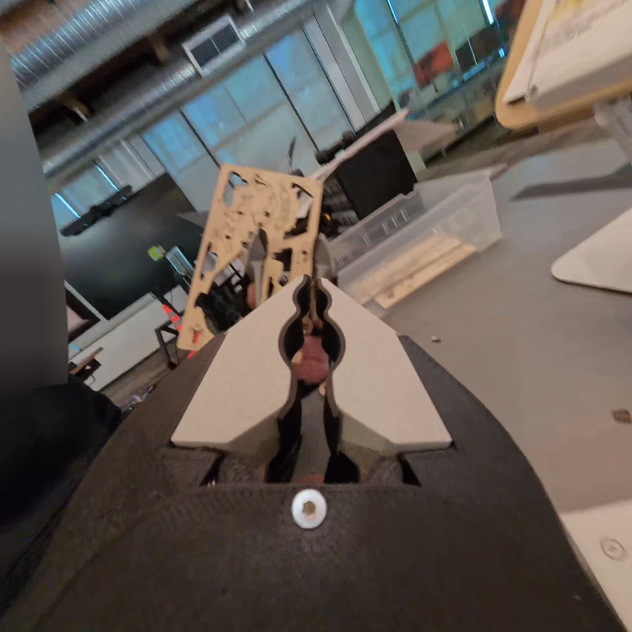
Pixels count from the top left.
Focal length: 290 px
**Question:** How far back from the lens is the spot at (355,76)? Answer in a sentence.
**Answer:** The spot at (355,76) lies at roughly 433.9 centimeters from the camera.

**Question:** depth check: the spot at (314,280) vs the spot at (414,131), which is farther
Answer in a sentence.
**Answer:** From the camera's viewpoint, the farther of the spot at (314,280) and the spot at (414,131) is the spot at (414,131).

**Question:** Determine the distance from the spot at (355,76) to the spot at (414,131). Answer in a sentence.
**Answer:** The spot at (414,131) lies at a distance from the spot at (355,76) of about 490.3 centimeters.

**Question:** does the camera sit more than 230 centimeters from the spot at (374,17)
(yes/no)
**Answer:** yes

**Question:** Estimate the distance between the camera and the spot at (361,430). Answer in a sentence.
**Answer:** Seen from the camera, the spot at (361,430) lies at a depth of 6.8 centimeters.

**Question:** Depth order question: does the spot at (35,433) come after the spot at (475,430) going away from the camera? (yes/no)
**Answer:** yes

